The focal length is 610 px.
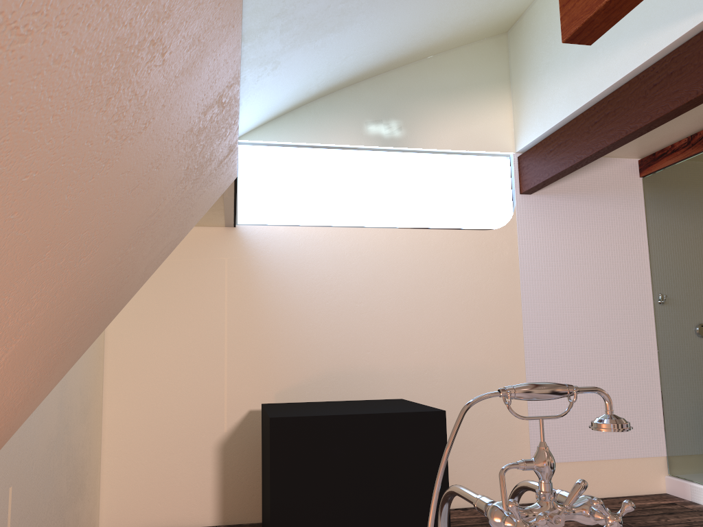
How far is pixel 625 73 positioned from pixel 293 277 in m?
2.31

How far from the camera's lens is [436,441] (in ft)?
9.89

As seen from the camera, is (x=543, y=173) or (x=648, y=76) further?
(x=543, y=173)

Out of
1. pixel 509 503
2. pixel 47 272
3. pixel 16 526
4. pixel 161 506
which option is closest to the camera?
pixel 47 272

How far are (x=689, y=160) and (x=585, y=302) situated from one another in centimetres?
120

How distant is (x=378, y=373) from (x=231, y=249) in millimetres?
1291

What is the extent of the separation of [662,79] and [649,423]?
257cm

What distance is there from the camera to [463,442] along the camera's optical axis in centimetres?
420

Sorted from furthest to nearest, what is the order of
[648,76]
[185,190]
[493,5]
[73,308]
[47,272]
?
[493,5], [648,76], [185,190], [73,308], [47,272]

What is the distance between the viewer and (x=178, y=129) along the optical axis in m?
0.96

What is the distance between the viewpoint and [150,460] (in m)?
3.80

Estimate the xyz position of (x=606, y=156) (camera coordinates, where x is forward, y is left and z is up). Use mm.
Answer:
(4682, -1963, 1009)

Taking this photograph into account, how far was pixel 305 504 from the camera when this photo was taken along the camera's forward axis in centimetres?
287

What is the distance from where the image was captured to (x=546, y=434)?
4310 mm

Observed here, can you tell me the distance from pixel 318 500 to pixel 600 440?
2459 mm

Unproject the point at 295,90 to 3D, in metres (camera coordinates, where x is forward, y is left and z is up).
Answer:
(3.94, 0.36, 1.28)

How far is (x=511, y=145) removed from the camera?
4.56 meters

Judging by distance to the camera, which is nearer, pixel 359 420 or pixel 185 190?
pixel 185 190

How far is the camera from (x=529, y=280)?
174 inches

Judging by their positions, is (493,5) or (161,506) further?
(493,5)

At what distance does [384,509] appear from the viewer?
9.66ft

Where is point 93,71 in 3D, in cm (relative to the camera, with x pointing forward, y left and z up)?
(62, 26, 22)

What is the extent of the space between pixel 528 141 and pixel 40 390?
378 cm
